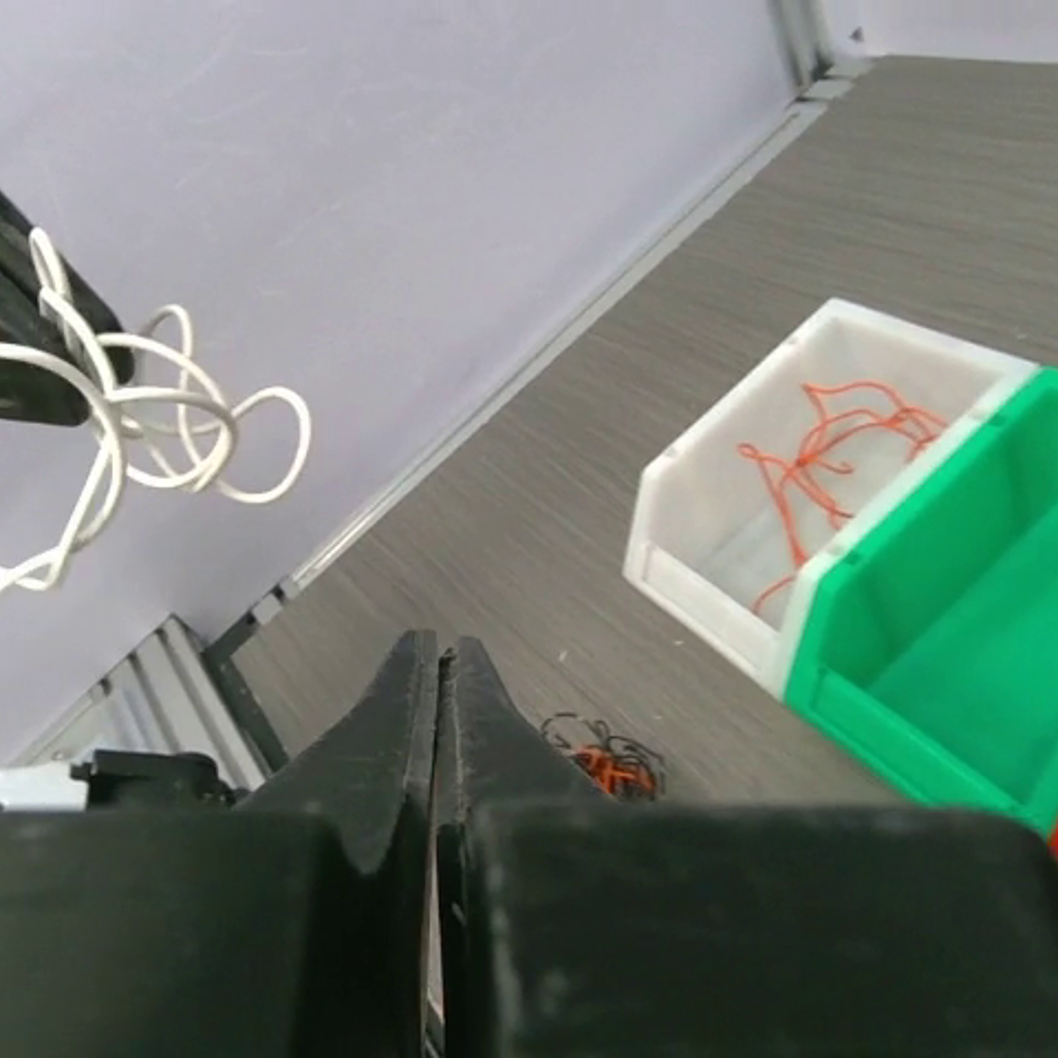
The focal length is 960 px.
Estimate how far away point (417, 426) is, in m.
0.81
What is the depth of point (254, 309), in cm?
69.8
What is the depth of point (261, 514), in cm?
77.6
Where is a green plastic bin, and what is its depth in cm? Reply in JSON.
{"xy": [1019, 605], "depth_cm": 43.3}
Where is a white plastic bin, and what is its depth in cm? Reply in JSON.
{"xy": [708, 541], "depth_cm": 53.3}
